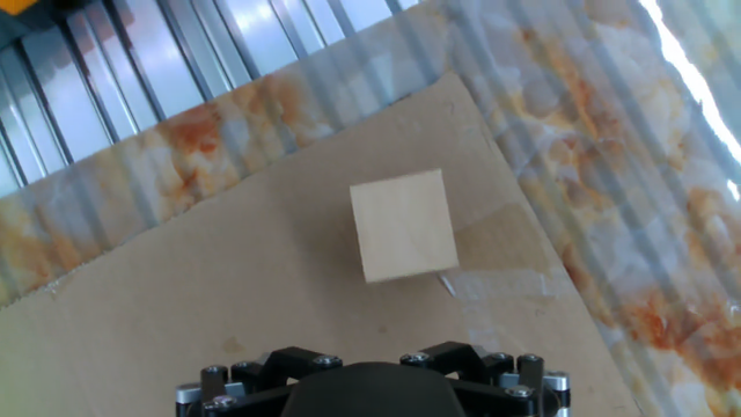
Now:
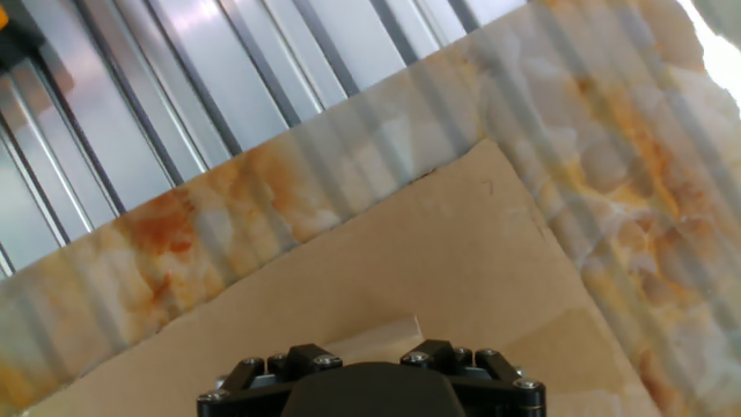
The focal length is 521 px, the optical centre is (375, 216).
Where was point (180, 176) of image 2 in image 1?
[210, 93]
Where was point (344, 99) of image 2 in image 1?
[342, 38]
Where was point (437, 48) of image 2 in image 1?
[416, 2]
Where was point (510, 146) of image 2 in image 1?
[468, 79]
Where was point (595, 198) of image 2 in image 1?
[532, 122]
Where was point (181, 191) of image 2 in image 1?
[211, 105]
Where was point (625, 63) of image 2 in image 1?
[560, 19]
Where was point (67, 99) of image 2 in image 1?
[127, 30]
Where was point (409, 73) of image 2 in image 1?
[394, 20]
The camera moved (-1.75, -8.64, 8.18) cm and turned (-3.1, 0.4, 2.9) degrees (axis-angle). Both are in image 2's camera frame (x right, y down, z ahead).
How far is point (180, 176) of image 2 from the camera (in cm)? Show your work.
In image 1: (210, 93)
Lens distortion: small
Corrected for the turn = (210, 93) rotated by (3.1, -0.4, -2.9) degrees = (197, 71)
Disparity in y = 71 - 176 = -105 px
Pixels from centre = 71 - 216 = -145 px
Depth = (focal length * move down - pixels from centre * move ahead) / disparity = (521 * (-8.64) - (-145) * 8.18) / (-105) = (-4501.44 - (-1186.1)) / (-105) = -3315.34 / (-105) = 31.6 cm
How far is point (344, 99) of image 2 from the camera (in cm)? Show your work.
In image 1: (342, 38)
Lens distortion: small
Corrected for the turn = (342, 38) rotated by (3.1, -0.4, -2.9) degrees = (328, 8)
Disparity in y = 8 - 99 = -91 px
Pixels from centre = 8 - 216 = -208 px
Depth = (focal length * move down - pixels from centre * move ahead) / disparity = (521 * (-8.64) - (-208) * 8.18) / (-91) = (-4501.44 - (-1701.44)) / (-91) = -2800 / (-91) = 30.8 cm
